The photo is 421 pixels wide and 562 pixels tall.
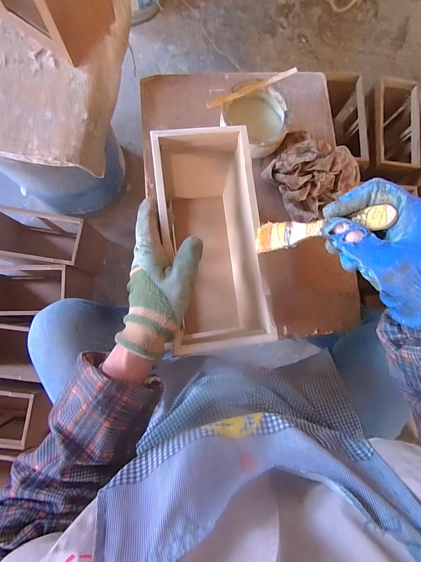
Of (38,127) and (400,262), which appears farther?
(38,127)

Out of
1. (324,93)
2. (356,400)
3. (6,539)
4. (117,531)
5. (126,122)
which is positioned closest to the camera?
(117,531)

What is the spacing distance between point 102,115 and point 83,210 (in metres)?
0.45

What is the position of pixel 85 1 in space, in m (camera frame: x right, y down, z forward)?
(-0.206, -0.458, 0.448)

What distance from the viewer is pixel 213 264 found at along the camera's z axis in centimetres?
53.5

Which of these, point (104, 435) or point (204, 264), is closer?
point (104, 435)

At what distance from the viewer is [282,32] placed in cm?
109.2

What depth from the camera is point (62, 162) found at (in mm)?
496

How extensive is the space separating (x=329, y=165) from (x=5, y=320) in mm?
1066

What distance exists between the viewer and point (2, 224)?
880 mm

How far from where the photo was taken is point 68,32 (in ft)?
1.48

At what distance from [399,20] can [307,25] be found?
386mm

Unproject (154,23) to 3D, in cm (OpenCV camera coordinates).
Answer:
(-21.6, -98.9, 104.8)

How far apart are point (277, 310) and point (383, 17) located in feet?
4.59

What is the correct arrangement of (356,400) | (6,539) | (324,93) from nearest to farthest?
1. (6,539)
2. (356,400)
3. (324,93)

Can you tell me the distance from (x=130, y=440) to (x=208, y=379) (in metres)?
0.22

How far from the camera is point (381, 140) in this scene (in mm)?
833

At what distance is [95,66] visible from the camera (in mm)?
506

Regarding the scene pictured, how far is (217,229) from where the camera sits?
0.55 metres

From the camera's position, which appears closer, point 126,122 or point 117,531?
point 117,531

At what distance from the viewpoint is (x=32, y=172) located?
2.079 ft

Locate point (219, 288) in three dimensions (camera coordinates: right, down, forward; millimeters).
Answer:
(18, 14, 531)

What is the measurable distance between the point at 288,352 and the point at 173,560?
0.83m
